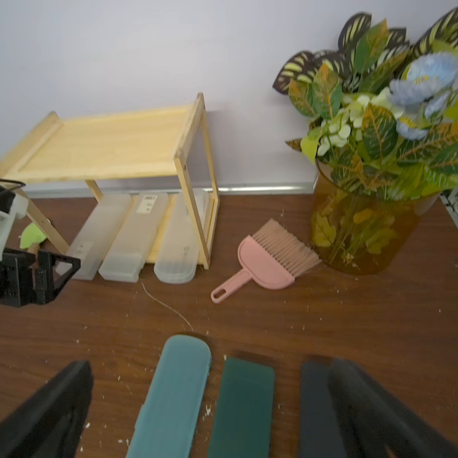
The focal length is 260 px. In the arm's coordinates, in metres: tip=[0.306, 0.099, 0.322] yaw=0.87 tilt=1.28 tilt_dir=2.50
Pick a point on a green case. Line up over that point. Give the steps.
Green case: at (243, 420)
Spot straight below the gripper: below the image
Offset right in the image: about -0.002 m
Offset up in the image: about 0.047 m
Image right, in the arm's axes = (cos(yaw), sin(yaw)) = (cos(0.87), sin(0.87)) = (0.645, 0.764)
Image up, in the arm's axes = (-sin(yaw), cos(yaw)) = (-0.764, 0.645)
Move = offset right * image right + offset up * image up = -0.002 * (0.645, 0.764) + 0.047 * (-0.764, 0.645) = (-0.037, 0.029) m
New position = tip + move = (0.306, 0.099) + (-0.037, 0.029) = (0.269, 0.128) m
Length of the move = sqrt((-0.037)^2 + 0.029^2) = 0.047 m
Lined up to begin with (within 0.02 m)? 0.047 >= 0.02, so no
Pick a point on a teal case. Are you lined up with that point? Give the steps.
Teal case: at (169, 411)
Spot straight below the gripper: below the image
Offset right in the image: about -0.100 m
Offset up in the image: about 0.061 m
Image right, in the arm's axes = (cos(yaw), sin(yaw)) = (cos(0.87), sin(0.87)) = (0.645, 0.764)
Image up, in the arm's axes = (-sin(yaw), cos(yaw)) = (-0.764, 0.645)
Move = offset right * image right + offset up * image up = -0.100 * (0.645, 0.764) + 0.061 * (-0.764, 0.645) = (-0.111, -0.037) m
New position = tip + move = (0.306, 0.099) + (-0.111, -0.037) = (0.195, 0.062) m
Length of the move = sqrt((-0.111)^2 + (-0.037)^2) = 0.117 m
Lined up (within 0.02 m)? 0.117 >= 0.02, so no
